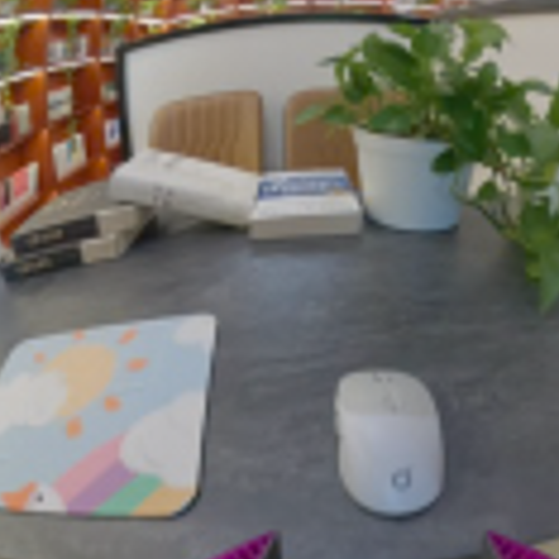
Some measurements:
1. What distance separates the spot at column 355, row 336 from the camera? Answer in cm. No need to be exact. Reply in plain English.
The estimated depth of the spot at column 355, row 336 from the camera is 35 cm.
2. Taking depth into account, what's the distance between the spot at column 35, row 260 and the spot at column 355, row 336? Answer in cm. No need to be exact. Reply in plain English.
The spot at column 355, row 336 lies at a distance from the spot at column 35, row 260 of about 49 cm.
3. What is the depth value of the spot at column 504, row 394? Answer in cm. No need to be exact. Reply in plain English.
The depth of the spot at column 504, row 394 is 27 cm.
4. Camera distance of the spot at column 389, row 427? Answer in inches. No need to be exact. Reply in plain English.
From where the picture was taken, the spot at column 389, row 427 is about 8 in away.
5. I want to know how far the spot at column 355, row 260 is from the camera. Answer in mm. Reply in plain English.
The estimated depth of the spot at column 355, row 260 from the camera is 466 mm.
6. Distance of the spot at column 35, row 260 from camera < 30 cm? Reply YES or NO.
NO
